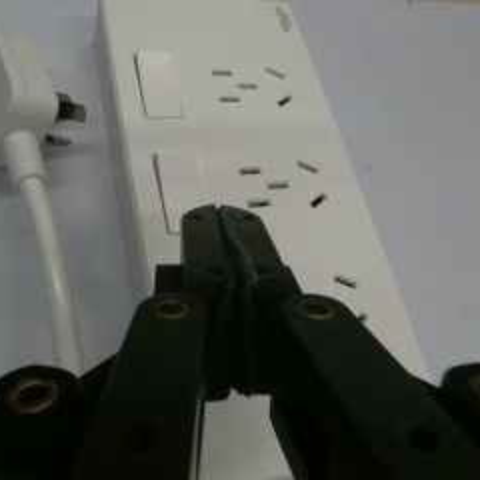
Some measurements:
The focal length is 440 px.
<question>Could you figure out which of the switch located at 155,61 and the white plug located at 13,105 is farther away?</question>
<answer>switch</answer>
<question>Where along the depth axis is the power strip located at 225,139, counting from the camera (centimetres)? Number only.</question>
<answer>15.5</answer>
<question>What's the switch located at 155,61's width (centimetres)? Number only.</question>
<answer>1.4</answer>
